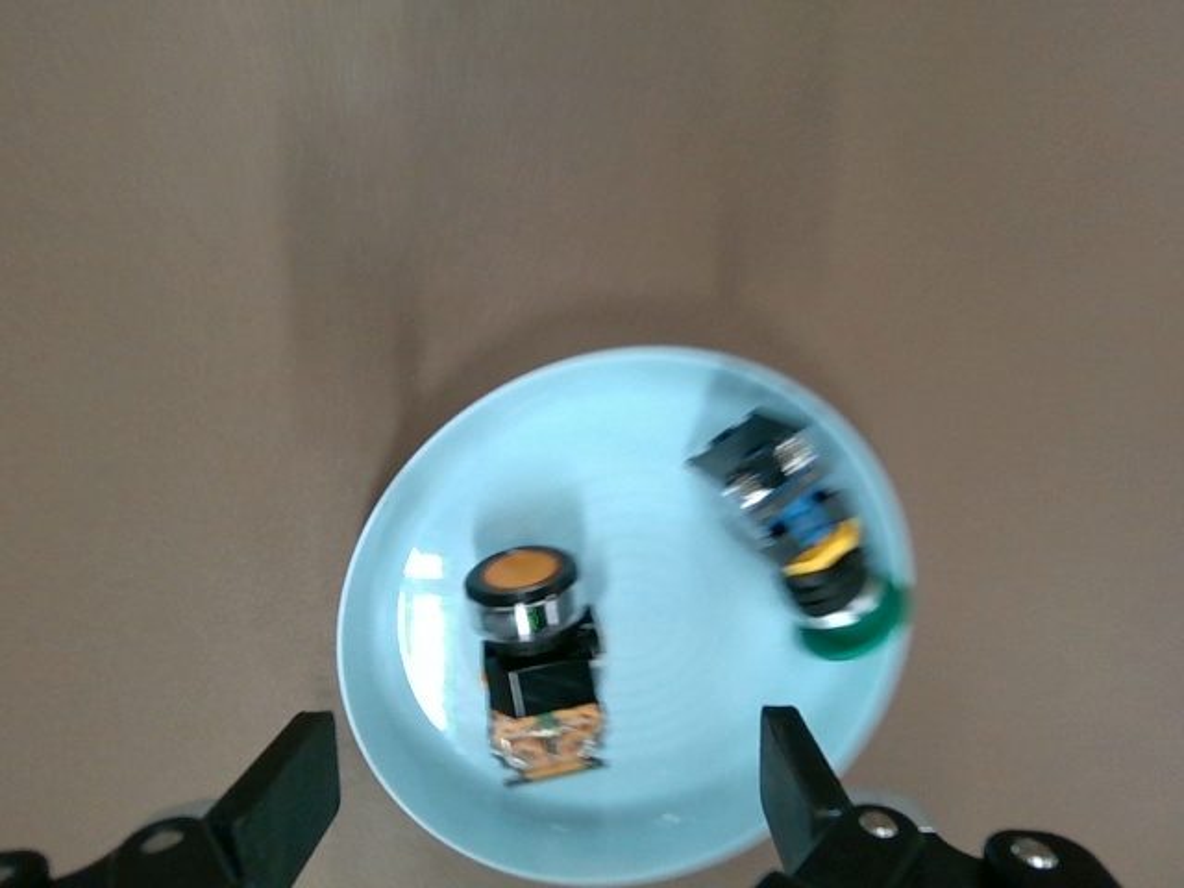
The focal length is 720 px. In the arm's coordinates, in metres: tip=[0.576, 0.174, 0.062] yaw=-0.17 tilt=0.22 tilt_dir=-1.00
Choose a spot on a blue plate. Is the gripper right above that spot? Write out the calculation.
Blue plate: pixel (565, 461)
Spot straight below the gripper: (539, 634)
Error right in the image ≈ 0.012 m
Error up in the image ≈ 0.042 m
Image right, in the arm's axes = (cos(yaw), sin(yaw)) = (cos(-0.17), sin(-0.17)) = (0.986, -0.169)
Image up, in the arm's axes = (-sin(yaw), cos(yaw)) = (0.169, 0.986)
Move = error right × image right + error up × image up = 0.012 × (0.986, -0.169) + 0.042 × (0.169, 0.986) = (0.019, 0.039) m
New position = tip + move = (0.576, 0.174) + (0.019, 0.039) = (0.595, 0.213) m
Distance to move = √(0.019² + 0.039²) = 0.043 m
Lined up (within 0.02 m)? 0.043 ≥ 0.02, so no
